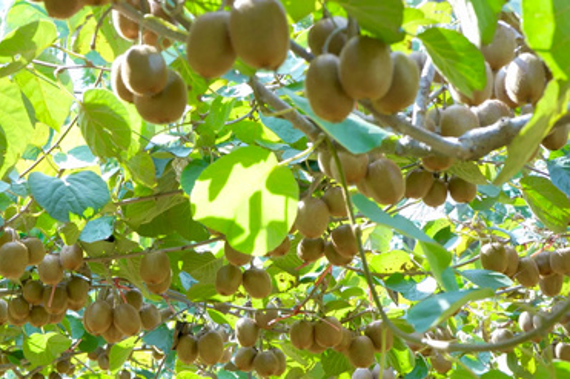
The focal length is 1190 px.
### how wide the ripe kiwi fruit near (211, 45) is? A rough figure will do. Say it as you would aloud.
Four centimetres.

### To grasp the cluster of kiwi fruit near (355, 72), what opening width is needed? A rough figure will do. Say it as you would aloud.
Ten centimetres.

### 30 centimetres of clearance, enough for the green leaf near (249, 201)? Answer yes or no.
Yes.

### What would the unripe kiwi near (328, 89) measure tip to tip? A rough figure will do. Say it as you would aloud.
Six centimetres.

